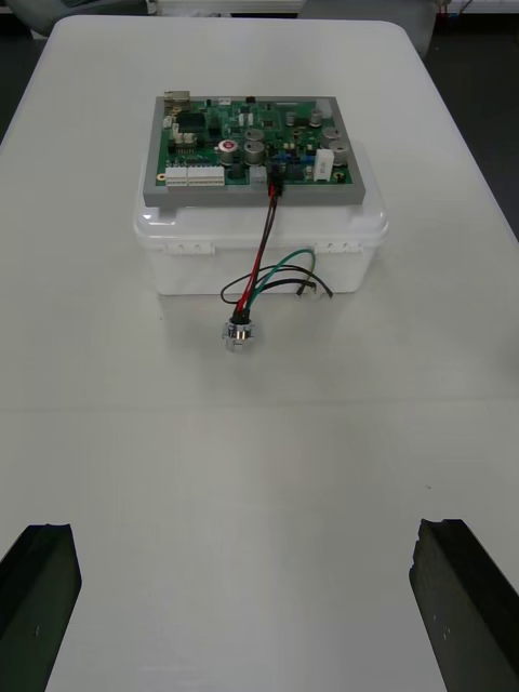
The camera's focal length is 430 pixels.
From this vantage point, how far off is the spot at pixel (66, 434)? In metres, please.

About 0.401 m.

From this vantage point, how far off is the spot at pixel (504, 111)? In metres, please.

About 2.031 m.

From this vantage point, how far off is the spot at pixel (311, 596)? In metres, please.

About 0.342 m.

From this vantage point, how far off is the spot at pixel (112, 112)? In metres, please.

About 0.687 m.

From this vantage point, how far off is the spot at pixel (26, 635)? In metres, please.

About 0.081 m.

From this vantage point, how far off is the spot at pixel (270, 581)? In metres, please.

About 0.346 m.

